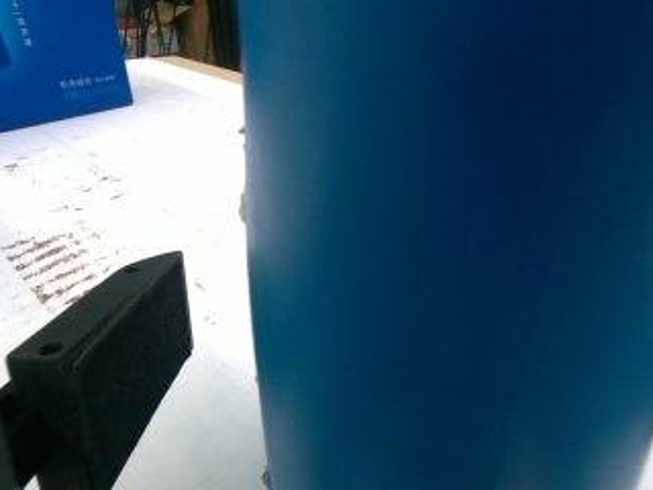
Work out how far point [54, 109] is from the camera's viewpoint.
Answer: About 39.2 centimetres
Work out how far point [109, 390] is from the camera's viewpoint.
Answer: About 6.8 centimetres
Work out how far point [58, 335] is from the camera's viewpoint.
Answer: About 6.5 centimetres
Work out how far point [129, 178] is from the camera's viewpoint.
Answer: About 29.6 centimetres
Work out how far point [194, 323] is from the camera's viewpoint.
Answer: About 18.1 centimetres
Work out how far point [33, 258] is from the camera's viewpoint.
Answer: About 22.0 centimetres
